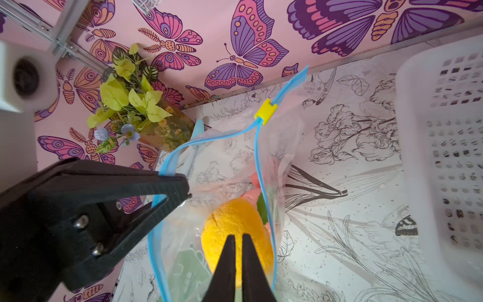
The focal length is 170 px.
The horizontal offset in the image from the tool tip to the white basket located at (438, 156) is 30 cm right.
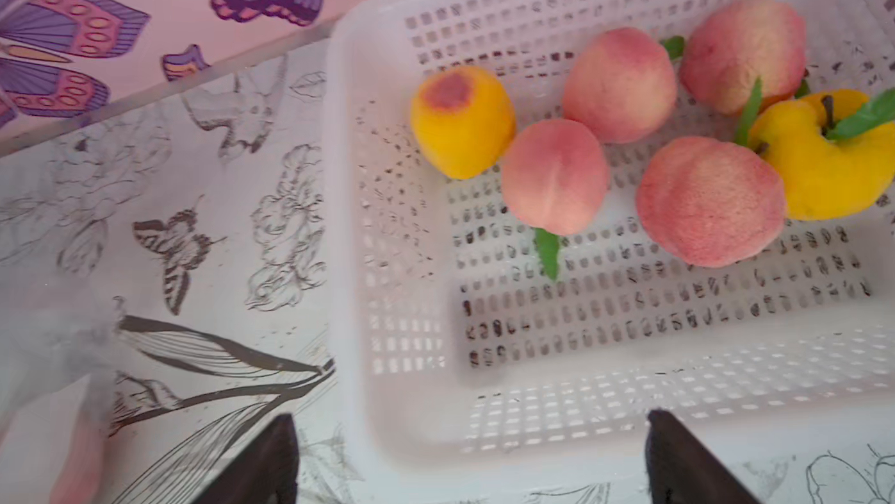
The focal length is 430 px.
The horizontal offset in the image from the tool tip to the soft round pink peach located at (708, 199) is 13 cm right.
